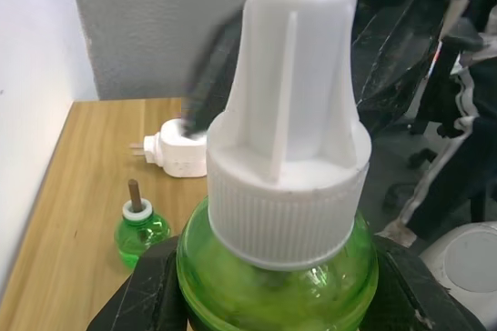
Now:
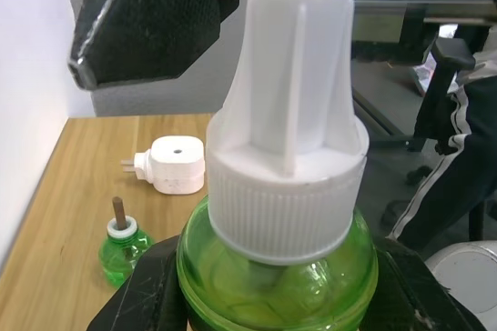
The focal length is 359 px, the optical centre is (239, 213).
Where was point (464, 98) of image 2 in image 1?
[469, 80]
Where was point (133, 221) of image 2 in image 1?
[148, 204]
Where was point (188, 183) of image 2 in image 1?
[199, 166]
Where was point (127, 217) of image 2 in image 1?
[143, 200]
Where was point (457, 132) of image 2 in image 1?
[463, 114]
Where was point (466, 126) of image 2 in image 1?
[473, 109]
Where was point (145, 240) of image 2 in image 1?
[159, 223]
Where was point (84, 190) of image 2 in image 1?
[93, 174]
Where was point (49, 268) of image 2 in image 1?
[64, 252]
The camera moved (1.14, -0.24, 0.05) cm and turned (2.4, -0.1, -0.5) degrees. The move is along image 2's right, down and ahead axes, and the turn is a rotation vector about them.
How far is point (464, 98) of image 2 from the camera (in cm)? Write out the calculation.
Match in image 1: (469, 80)
Lens distortion: too large to triangulate
Depth by eye ≈ 93.7 cm
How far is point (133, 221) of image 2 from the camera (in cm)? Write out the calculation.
Match in image 1: (148, 204)
Lens distortion: small
With the camera's turn undone = (148, 204) rotated by (-2.4, 0.1, 0.5) degrees = (149, 218)
Parallax in x = 149 − 133 = 16 px
Pixels from centre = 149 − 239 = -90 px
Depth = (focal length × move right − pixels from centre × move ahead) ÷ parallax = (359 × 1.14 − (-90) × 0.05) ÷ 16 = (409.26 − (-4.5)) ÷ 16 = 413.76 ÷ 16 = 25.9 cm
